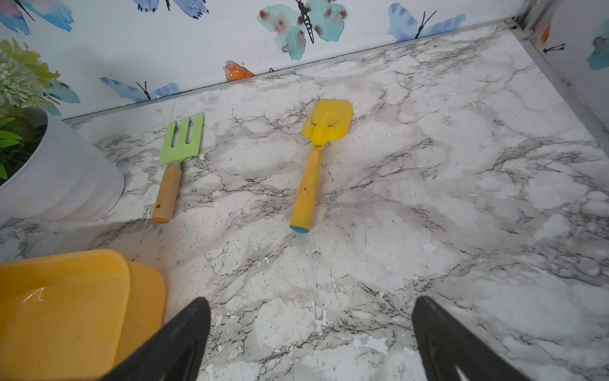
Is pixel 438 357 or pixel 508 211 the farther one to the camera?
pixel 508 211

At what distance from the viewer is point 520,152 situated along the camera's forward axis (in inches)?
10.26

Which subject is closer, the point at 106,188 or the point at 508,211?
the point at 508,211

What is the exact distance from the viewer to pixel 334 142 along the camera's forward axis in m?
0.31

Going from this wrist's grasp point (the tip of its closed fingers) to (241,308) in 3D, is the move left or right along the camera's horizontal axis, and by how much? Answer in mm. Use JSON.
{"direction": "left", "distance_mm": 74}

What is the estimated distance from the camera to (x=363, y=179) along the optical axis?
0.918 feet

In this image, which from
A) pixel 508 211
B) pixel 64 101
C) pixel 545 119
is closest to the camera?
pixel 508 211

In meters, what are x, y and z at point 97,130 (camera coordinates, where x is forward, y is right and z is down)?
(0.422, -0.413, -0.108)

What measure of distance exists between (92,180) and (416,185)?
43.9 centimetres

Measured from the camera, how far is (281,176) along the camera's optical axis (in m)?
0.30

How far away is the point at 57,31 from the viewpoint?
0.35 meters

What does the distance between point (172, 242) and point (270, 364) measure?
19.2cm

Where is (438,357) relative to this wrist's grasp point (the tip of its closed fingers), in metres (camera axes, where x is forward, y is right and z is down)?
(-0.014, 0.050, 0.009)

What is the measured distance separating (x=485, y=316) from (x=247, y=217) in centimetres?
27.6

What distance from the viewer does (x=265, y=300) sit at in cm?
24.3

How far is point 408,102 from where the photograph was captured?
318 millimetres

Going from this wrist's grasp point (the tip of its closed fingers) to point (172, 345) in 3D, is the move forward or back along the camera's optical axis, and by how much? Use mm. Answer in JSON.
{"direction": "back", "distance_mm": 23}

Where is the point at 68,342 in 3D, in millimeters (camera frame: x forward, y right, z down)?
(257, -286, 172)

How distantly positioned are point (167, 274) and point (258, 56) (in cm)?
36.8

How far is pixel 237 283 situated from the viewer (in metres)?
0.26

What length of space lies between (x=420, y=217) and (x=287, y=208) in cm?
16.1

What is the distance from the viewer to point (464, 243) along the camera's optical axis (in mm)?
231

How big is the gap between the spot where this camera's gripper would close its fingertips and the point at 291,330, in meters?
0.16

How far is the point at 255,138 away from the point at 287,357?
0.27m

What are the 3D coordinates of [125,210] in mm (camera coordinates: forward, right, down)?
(330, -280, 30)

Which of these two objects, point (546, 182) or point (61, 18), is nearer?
point (546, 182)

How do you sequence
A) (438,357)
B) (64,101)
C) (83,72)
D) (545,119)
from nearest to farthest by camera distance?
(438,357), (545,119), (83,72), (64,101)
